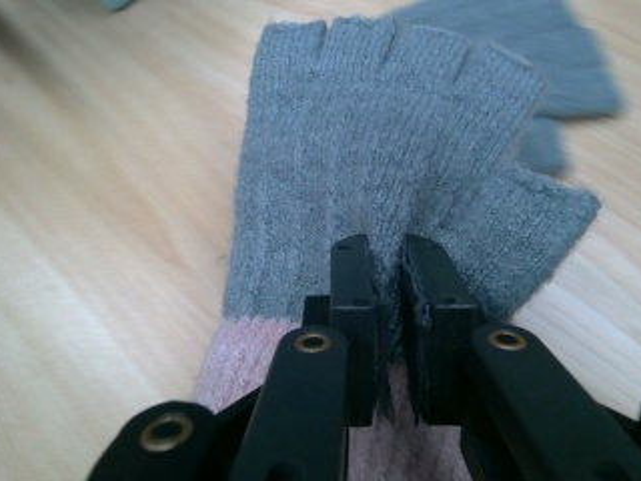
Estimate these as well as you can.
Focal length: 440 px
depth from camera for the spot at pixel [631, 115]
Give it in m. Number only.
0.188
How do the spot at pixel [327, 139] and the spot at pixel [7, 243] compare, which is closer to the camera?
spot at pixel [327, 139]
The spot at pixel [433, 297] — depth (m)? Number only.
0.076
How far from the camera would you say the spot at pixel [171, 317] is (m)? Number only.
0.179
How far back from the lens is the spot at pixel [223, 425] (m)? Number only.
0.061
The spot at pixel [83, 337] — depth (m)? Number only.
0.180
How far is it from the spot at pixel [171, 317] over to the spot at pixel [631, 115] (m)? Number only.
0.220
